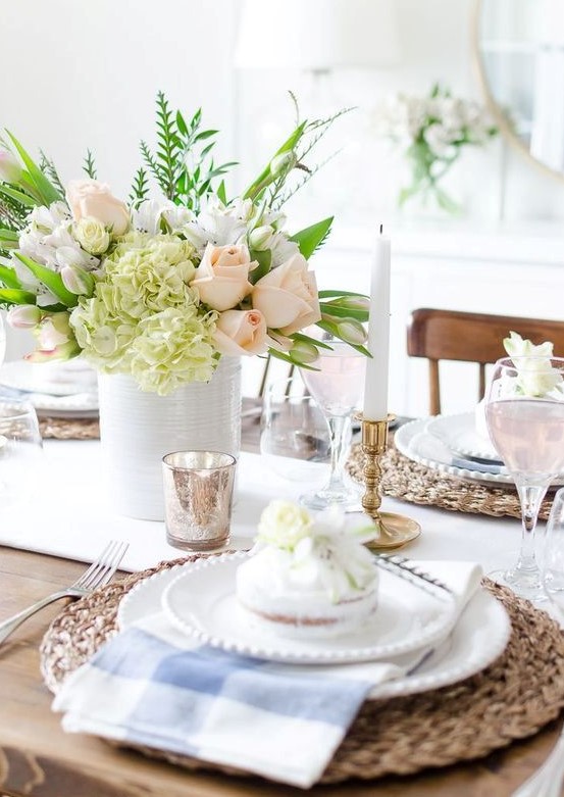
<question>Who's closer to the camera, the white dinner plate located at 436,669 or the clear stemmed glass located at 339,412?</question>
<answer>The white dinner plate.</answer>
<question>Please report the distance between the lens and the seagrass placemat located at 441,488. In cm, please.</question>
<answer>182.7 centimetres.</answer>
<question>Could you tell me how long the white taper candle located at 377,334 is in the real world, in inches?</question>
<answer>7.0 inches.</answer>
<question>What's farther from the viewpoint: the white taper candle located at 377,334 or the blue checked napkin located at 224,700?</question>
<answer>The white taper candle.</answer>
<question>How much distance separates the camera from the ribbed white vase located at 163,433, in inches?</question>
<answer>68.5 inches.</answer>
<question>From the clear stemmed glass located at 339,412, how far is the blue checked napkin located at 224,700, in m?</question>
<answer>0.490 metres.</answer>
